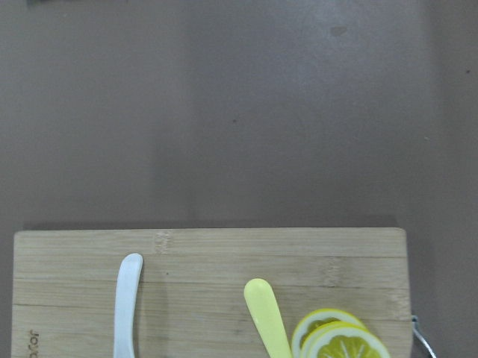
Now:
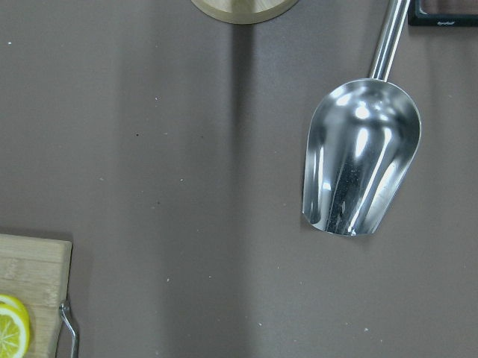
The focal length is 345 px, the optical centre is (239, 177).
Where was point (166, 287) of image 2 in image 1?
out of view
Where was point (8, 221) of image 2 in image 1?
[299, 210]
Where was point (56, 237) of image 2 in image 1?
[373, 224]
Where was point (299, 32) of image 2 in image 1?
out of view
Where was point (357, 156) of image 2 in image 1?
out of view
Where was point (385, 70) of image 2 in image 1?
out of view
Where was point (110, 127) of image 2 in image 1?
[426, 67]
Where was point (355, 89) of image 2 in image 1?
out of view
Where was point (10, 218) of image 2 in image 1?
[302, 205]
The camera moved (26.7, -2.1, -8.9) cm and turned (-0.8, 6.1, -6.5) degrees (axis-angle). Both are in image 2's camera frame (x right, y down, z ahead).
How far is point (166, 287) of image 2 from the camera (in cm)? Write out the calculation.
In image 1: out of view, so can't triangulate
Depth ≈ 35.8 cm
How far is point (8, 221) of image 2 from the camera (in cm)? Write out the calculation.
In image 1: (299, 210)
Lens distortion: small
Corrected for the turn = (299, 210) rotated by (0.8, -6.1, 6.5) degrees = (258, 209)
Shift in x = 258 - 8 = 250 px
Pixels from centre = 258 - 239 = 19 px
Depth = (focal length * move right - pixels from centre * move ahead) / shift = (345 * 26.7 - 19 * (-8.9)) / 250 = (9211.5 - (-169.1)) / 250 = 9380.6 / 250 = 37.5 cm
